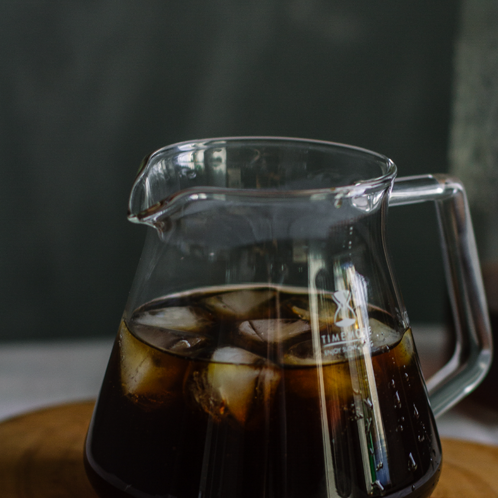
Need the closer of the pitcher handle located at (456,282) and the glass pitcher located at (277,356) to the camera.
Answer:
the glass pitcher
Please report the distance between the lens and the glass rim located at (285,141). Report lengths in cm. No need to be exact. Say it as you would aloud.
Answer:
thirty-nine centimetres
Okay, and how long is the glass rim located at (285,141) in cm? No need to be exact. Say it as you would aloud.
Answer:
eight centimetres
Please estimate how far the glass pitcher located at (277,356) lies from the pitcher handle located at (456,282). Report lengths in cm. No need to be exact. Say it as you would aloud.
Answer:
eleven centimetres
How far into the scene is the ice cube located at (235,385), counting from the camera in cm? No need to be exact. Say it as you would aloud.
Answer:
thirty-four centimetres
